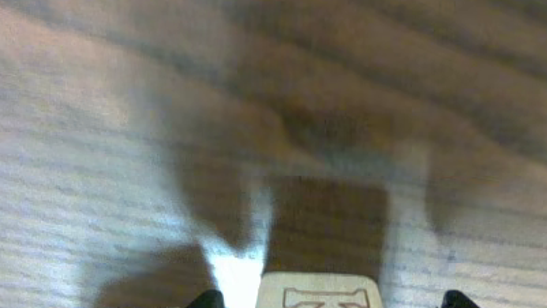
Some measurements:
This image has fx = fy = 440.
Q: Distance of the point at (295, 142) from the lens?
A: Looks like 4.0 in.
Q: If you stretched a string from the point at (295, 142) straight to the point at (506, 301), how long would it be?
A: roughly 2.8 in
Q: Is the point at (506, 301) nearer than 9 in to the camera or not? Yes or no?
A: Yes.
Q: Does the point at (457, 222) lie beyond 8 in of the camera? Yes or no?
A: No.
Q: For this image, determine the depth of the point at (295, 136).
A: 4.0 in, roughly.
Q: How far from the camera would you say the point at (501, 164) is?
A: 3.9 in, roughly.
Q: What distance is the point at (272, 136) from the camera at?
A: Depth: 4.0 in.
